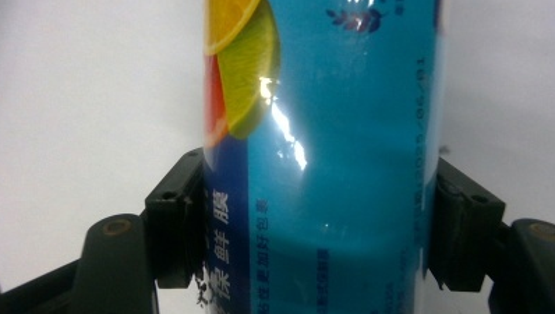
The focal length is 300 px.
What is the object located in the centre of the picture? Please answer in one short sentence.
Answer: It is a glossy blue package with Chinese text and pictures of fruit printed on it.
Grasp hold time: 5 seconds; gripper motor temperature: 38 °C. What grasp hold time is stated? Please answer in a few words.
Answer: 5 seconds
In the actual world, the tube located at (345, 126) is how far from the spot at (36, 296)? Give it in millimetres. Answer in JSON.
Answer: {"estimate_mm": 66}
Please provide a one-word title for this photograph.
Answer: Packaging
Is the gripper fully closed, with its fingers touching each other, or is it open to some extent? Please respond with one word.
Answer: Open
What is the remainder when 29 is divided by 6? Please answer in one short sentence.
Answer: The remainder is 5.
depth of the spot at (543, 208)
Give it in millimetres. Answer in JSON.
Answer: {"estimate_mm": 135}
